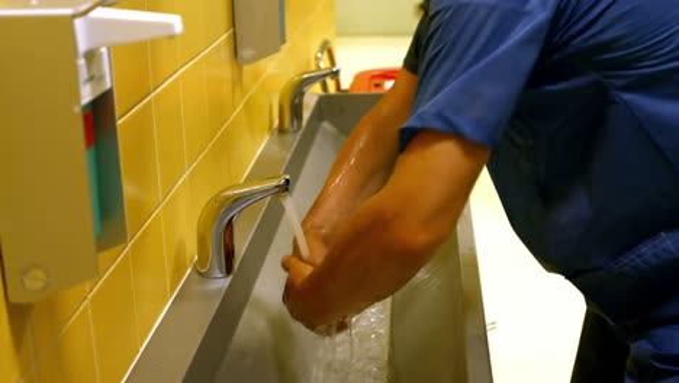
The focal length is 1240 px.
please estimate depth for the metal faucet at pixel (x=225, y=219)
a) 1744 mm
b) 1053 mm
a)
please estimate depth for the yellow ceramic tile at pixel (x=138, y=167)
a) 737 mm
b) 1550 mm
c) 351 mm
b)
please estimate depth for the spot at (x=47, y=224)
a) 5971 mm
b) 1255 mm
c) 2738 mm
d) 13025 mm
b)
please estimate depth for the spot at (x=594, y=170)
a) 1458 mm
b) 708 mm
a)
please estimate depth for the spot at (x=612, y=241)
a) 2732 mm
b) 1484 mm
b)
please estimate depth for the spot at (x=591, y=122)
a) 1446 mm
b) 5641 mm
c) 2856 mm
a)
